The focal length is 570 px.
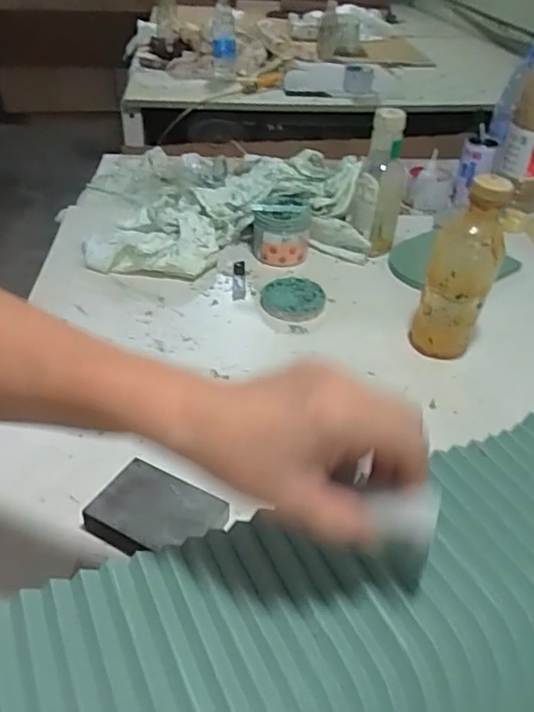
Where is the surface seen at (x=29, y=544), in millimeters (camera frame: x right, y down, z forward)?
(-198, 158, 478)

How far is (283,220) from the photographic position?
80.1 centimetres

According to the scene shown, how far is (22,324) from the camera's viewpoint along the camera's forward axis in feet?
1.021

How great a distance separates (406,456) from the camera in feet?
0.924

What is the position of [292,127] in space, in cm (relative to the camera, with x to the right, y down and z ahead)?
(7.1, -62.7, 157.0)

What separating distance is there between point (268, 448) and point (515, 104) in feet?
3.546

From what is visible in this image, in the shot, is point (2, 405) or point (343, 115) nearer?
point (2, 405)

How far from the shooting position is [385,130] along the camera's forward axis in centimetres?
76.2

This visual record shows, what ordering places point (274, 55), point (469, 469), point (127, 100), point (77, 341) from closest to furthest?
point (77, 341)
point (469, 469)
point (127, 100)
point (274, 55)

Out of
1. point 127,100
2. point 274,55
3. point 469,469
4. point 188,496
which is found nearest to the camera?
point 469,469

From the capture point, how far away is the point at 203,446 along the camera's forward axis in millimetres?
284

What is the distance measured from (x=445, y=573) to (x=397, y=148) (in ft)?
2.058

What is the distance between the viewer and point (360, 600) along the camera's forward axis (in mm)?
317

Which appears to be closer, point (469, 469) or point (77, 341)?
point (77, 341)

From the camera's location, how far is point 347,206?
837 mm

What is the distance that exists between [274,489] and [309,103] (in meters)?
1.460

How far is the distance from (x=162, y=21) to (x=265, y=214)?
136.3cm

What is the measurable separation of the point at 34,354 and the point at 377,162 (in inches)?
25.55

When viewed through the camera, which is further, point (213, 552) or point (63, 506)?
point (63, 506)

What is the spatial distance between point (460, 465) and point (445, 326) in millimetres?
288

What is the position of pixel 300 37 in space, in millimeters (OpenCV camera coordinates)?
(118, -1107, 1990)

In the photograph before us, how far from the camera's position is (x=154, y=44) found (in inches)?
70.71

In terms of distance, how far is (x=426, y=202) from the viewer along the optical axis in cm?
105.8
